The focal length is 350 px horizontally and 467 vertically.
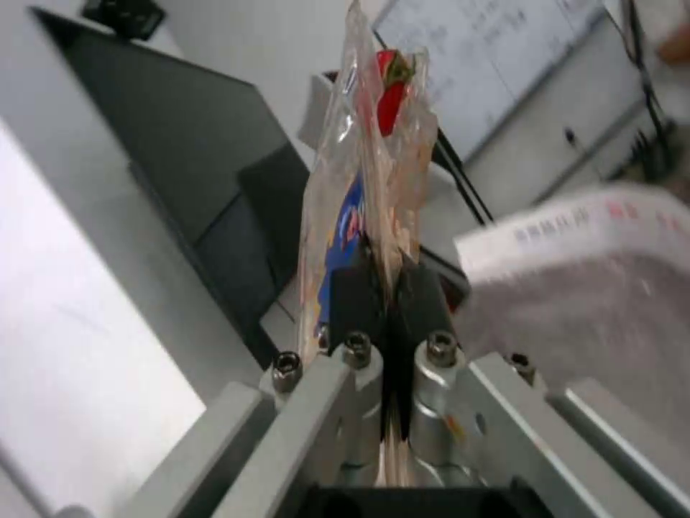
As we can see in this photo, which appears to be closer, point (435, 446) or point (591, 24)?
point (435, 446)

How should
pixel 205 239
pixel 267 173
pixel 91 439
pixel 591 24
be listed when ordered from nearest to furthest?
pixel 205 239 < pixel 91 439 < pixel 267 173 < pixel 591 24

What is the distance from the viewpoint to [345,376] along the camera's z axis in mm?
84

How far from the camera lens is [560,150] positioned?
101.53 inches

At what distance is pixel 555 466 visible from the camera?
0.062 m

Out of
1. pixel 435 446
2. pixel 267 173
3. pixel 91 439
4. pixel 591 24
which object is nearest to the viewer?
pixel 435 446

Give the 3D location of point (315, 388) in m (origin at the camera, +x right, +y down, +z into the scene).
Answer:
(-0.007, 0.022, 0.081)

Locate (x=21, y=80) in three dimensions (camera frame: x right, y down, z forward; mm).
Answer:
(-735, -302, 787)

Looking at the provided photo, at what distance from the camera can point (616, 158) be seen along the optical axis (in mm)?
2489

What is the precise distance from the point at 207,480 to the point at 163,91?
3.075ft

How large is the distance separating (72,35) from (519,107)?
104.27 inches

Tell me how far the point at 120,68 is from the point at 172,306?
1.325ft

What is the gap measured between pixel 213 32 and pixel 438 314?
3.097 metres

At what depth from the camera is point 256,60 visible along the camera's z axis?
2.699 metres

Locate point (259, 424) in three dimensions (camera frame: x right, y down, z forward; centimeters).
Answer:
(-2.0, 2.8, 8.0)

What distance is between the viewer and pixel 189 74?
1.008 m

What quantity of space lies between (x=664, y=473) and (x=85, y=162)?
3.398 feet

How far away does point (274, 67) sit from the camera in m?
2.687

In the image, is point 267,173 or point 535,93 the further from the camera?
point 535,93

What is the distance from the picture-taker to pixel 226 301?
68.6 centimetres

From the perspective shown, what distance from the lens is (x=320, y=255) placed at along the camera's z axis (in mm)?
167

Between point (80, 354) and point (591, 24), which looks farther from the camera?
point (591, 24)

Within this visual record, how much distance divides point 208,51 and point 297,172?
1.876 meters
